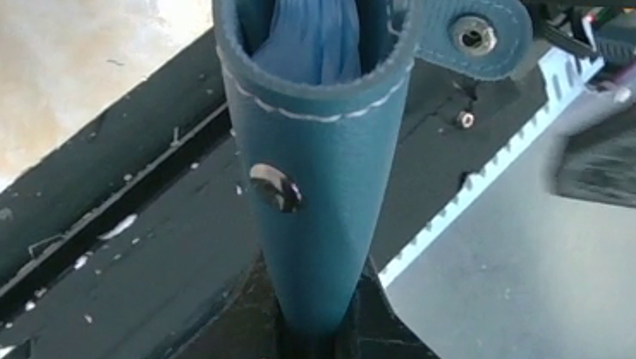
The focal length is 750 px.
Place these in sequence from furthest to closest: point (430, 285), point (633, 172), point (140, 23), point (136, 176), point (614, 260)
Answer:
point (614, 260), point (430, 285), point (136, 176), point (140, 23), point (633, 172)

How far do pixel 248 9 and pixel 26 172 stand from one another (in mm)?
194

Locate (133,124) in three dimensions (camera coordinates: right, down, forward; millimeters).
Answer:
(-68, -20, 271)

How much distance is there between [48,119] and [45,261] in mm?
54

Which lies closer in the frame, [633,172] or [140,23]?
[633,172]

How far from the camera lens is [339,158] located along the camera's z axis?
76 mm

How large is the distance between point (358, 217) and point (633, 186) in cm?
7.6

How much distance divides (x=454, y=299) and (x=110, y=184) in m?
0.218

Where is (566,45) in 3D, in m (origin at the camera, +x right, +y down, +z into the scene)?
(0.127, -0.069, 0.379)

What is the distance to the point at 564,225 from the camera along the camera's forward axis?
46.0 centimetres

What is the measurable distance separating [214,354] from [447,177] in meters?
0.295

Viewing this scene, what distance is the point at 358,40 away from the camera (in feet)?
0.293

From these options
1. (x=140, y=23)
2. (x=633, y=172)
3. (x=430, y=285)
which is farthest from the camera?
(x=430, y=285)

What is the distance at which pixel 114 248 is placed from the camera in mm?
279

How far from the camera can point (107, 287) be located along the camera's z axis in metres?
0.283

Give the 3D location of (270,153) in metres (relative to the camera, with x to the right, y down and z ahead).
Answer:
(-0.005, -0.003, 0.076)

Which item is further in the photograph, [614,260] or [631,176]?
[614,260]

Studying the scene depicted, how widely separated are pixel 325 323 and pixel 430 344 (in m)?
0.328

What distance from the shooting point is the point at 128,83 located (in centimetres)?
26.1

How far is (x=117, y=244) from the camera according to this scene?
28.0 centimetres

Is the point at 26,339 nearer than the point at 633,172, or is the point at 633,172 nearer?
the point at 633,172

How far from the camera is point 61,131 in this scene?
25.2cm

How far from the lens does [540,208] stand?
1.436 feet
